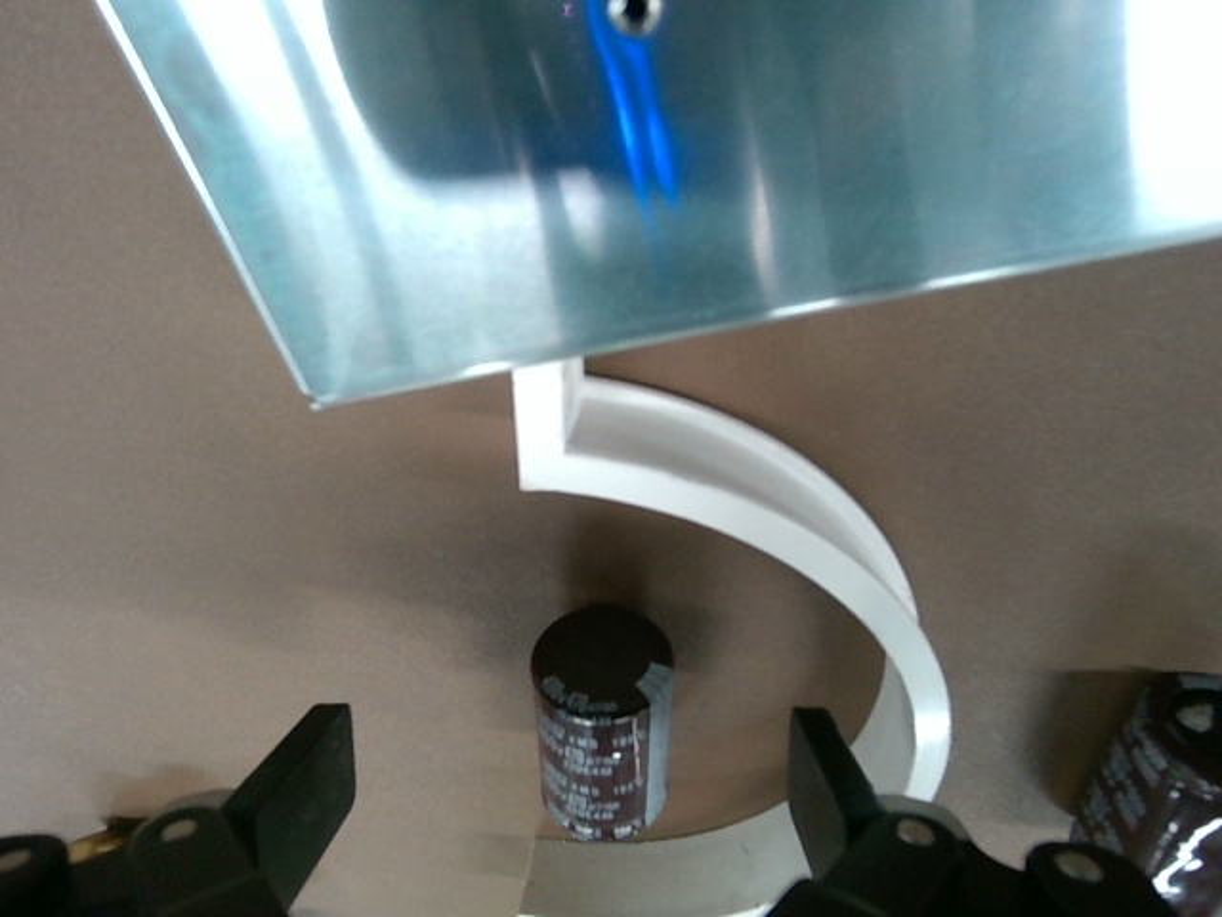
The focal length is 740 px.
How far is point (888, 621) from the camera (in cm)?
12.9
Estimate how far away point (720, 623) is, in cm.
16.7
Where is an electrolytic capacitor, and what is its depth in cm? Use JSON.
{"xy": [600, 725], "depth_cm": 14.5}
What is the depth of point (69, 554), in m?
0.17
